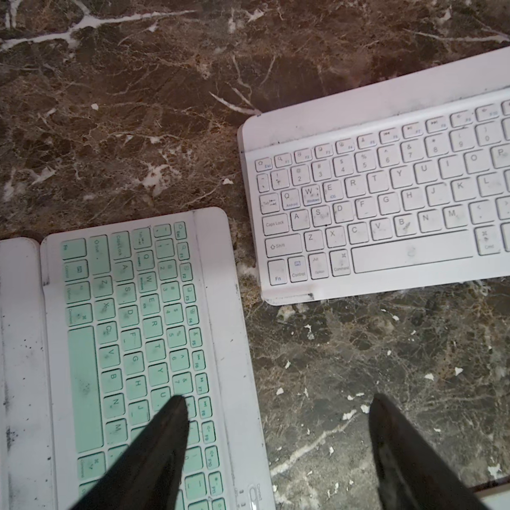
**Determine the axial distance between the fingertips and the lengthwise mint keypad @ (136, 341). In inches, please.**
Still 4.2 inches.

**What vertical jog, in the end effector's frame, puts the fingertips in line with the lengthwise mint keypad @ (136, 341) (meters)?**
Move 0.074 meters down.

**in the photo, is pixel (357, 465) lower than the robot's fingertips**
Yes.

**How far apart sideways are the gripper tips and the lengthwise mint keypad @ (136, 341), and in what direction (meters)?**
Probably 0.109 meters left.

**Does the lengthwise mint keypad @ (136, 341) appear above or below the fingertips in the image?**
In the image, the lengthwise mint keypad @ (136, 341) is above the fingertips.

